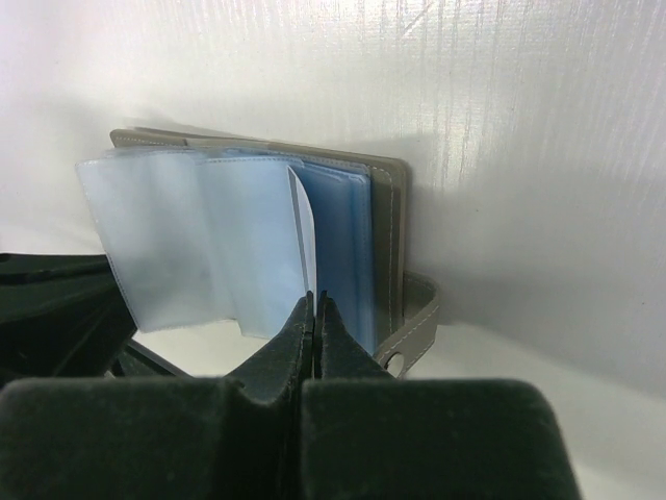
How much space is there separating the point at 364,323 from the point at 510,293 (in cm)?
5.5

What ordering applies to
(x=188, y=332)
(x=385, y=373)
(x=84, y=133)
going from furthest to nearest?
(x=188, y=332) → (x=84, y=133) → (x=385, y=373)

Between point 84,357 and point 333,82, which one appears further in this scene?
point 84,357

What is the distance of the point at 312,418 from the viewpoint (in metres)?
0.033

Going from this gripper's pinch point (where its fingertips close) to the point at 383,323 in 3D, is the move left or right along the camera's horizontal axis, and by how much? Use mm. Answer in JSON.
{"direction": "right", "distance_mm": 24}

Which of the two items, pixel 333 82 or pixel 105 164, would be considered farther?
pixel 105 164

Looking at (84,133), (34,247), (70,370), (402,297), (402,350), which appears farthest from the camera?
(34,247)

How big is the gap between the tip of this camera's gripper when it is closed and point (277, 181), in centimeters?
4.9

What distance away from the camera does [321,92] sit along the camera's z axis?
0.136 metres

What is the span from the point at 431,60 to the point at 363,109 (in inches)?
1.04

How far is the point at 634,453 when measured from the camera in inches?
5.12

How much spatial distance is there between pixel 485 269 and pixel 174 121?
0.495ft

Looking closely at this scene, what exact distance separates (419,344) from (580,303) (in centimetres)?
5.0

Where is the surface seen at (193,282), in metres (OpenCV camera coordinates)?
(-0.066, 0.014, 0.189)

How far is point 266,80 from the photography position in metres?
0.147

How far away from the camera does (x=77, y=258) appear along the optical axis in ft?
0.639

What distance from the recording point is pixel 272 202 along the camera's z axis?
160mm

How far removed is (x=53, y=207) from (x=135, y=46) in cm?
21.2

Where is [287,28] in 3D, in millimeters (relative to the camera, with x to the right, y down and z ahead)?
(-16, -73, 133)

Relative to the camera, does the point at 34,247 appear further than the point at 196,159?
Yes

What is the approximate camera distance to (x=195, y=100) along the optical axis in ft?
0.570

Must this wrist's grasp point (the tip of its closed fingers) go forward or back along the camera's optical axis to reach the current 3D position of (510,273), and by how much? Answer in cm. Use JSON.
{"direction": "back", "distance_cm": 2.2}

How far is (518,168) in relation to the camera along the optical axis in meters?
0.111

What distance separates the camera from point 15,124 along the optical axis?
0.972 feet

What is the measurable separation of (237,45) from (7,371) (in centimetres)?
16.3

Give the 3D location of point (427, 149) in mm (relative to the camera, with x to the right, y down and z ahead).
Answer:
(28, -31, 124)

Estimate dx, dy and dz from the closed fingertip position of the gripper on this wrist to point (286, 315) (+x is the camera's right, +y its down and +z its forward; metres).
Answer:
(-0.016, 0.009, 0.036)
